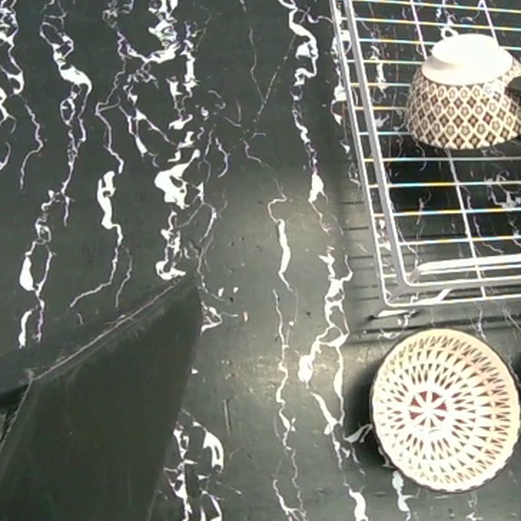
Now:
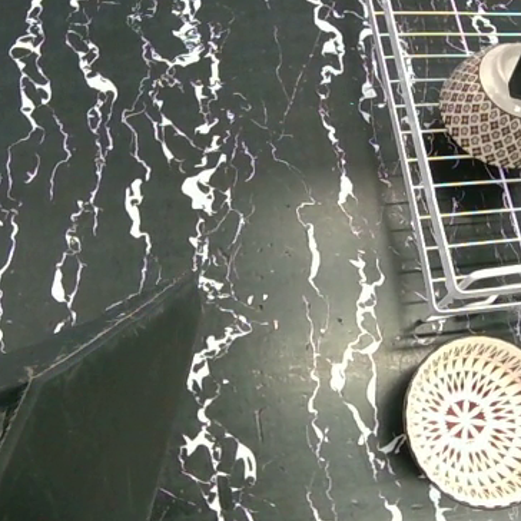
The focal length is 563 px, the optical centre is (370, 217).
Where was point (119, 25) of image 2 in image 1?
[95, 19]
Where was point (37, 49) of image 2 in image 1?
[10, 39]
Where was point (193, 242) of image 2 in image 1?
[165, 234]
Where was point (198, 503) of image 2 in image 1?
[164, 490]
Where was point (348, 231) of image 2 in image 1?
[318, 227]
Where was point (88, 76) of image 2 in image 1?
[61, 68]
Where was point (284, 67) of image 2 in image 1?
[258, 68]
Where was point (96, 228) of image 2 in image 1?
[67, 218]
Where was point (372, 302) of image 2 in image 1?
[340, 297]
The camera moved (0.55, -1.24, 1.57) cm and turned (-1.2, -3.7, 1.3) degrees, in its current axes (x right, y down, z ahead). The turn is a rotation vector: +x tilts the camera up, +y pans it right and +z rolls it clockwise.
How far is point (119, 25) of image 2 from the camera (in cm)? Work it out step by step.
In image 1: (95, 19)
Lens distortion: small
Without the rotation = (95, 19) rotated by (1.2, 3.7, -1.3) degrees = (132, 17)
Shift in x = 132 − 119 = 13 px
Pixels from centre = 132 − 370 = -238 px
Depth = (focal length × move right − pixels from centre × move ahead) ÷ shift = (563 × 0.55 − (-238) × 1.57) ÷ 13 = (309.65 − (-373.66)) ÷ 13 = 683.31 ÷ 13 = 52.6 cm
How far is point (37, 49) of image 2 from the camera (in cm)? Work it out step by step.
In image 1: (10, 39)
Lens distortion: too large to triangulate
Depth ≈ 50.5 cm
